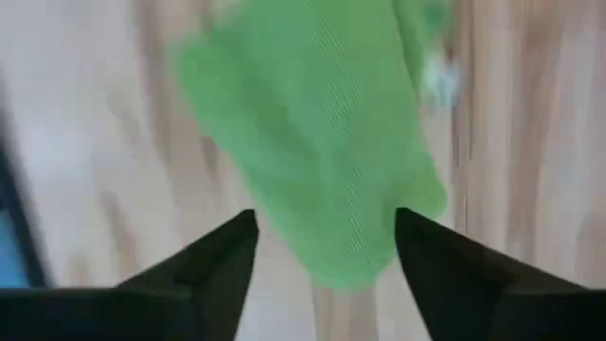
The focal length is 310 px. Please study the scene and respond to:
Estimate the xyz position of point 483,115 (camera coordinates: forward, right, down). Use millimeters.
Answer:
(180, 106, -33)

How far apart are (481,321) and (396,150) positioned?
0.244 feet

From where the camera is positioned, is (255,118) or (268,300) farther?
(268,300)

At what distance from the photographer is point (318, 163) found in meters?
0.128

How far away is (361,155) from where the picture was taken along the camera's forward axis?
4.99 inches

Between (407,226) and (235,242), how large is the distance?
0.053 meters

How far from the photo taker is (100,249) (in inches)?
8.30

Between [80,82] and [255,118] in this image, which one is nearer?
[255,118]

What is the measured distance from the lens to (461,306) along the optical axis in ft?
0.234

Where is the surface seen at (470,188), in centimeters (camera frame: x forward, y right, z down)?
(19.1, 10.4, 1.1)

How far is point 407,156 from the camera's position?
0.129 metres

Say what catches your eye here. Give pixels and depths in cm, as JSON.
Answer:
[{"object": "cloth", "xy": [312, 142], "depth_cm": 12.7}]

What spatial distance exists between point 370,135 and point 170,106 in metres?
0.126

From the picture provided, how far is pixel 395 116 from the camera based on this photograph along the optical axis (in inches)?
4.92

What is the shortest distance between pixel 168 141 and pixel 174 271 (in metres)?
0.148

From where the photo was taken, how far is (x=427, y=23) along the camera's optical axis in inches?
6.66

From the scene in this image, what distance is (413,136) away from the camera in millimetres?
129

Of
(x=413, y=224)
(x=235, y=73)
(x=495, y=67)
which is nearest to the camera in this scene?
(x=413, y=224)
